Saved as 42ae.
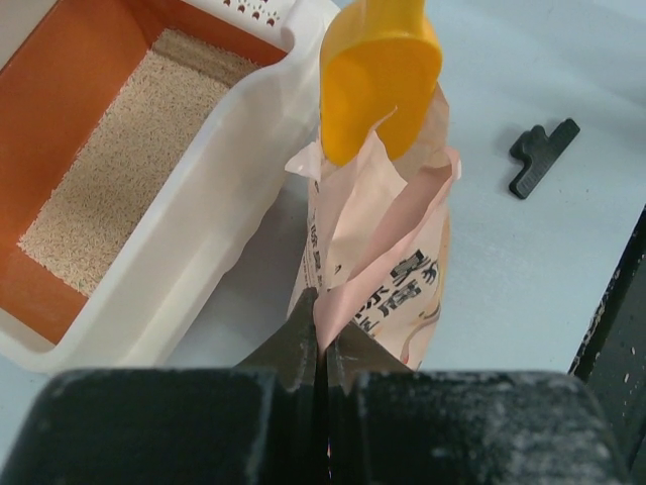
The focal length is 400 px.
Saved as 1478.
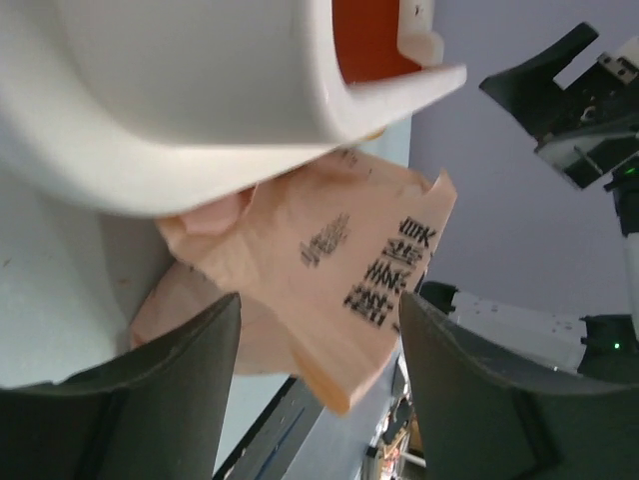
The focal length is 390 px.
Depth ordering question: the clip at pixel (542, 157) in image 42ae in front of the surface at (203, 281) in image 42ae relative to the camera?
nope

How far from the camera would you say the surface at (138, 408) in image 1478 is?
Estimated at 6.7 cm.

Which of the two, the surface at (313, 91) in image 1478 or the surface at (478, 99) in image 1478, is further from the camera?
The surface at (478, 99) in image 1478 is the more distant one.

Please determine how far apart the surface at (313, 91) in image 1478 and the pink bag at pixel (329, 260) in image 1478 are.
Around 17.0 cm.

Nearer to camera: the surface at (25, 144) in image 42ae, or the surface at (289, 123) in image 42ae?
The surface at (289, 123) in image 42ae is closer.

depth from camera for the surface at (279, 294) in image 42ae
The camera is 40.6 cm from the surface at (279, 294) in image 42ae.

